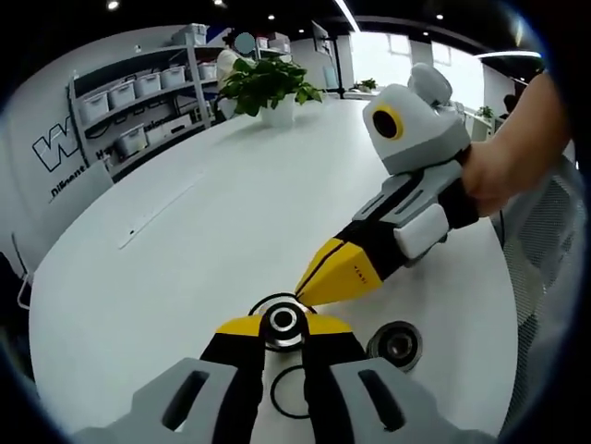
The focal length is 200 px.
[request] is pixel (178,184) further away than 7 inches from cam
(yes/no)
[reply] Yes
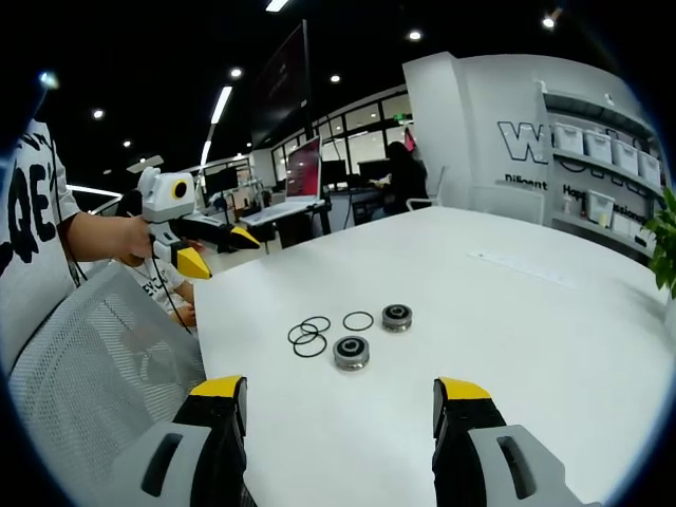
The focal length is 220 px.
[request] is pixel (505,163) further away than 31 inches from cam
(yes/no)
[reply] Yes
